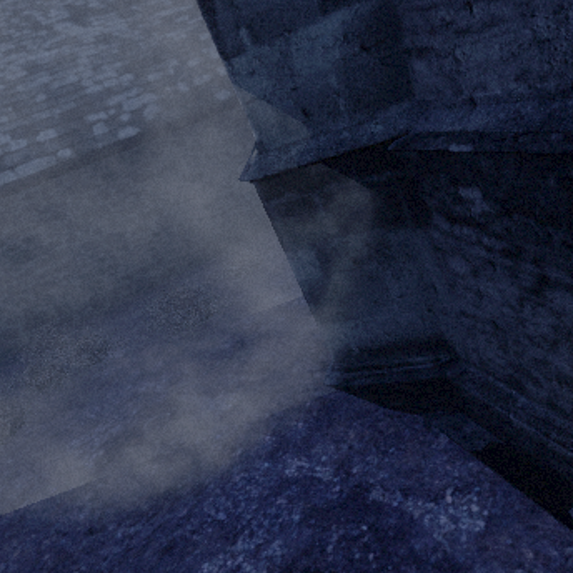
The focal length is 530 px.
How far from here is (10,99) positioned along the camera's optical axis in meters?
11.2

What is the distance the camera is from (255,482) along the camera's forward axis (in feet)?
16.1

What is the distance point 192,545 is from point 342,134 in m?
3.49

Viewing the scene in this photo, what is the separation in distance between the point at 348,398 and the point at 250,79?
3.16 m

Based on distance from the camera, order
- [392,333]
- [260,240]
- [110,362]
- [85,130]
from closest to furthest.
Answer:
[392,333], [110,362], [85,130], [260,240]

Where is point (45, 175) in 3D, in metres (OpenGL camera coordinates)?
(-4.24, 2.02, -10.32)

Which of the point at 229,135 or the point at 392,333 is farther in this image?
the point at 229,135

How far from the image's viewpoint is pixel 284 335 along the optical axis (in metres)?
7.25

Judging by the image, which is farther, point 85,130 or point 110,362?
point 85,130

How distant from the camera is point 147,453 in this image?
6.06 metres

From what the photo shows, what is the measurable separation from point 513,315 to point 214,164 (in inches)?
358

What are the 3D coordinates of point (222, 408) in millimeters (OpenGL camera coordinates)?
(-673, -1377, -6244)

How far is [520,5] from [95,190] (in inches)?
380

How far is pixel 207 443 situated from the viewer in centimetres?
575

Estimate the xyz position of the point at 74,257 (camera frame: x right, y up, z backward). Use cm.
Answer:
(-398, 58, -1097)

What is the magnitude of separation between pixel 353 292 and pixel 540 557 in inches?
91.4

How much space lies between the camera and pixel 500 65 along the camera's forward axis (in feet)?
8.85

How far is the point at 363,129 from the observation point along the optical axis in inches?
147

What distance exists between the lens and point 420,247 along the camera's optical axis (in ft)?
13.0

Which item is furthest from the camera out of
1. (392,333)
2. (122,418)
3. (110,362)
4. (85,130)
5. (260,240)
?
(260,240)

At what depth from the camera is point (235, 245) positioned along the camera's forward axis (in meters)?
12.0

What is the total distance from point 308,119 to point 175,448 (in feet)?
12.4

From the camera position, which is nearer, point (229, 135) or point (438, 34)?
point (438, 34)
